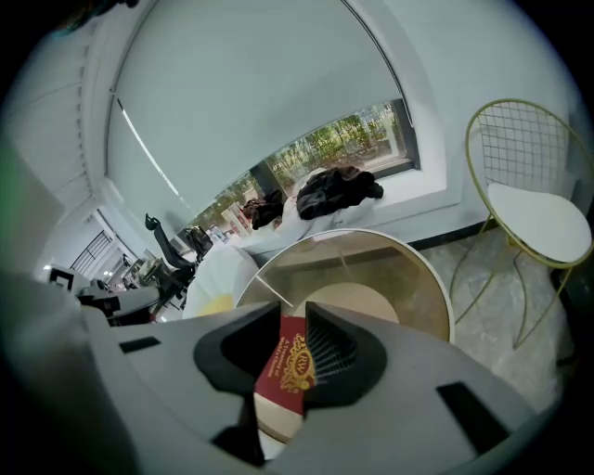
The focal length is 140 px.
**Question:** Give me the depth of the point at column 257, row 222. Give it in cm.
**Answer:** Approximately 84.0 cm.

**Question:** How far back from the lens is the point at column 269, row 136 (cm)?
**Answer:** Approximately 64.3 cm.

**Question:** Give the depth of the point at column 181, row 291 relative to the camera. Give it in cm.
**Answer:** Approximately 134.1 cm.

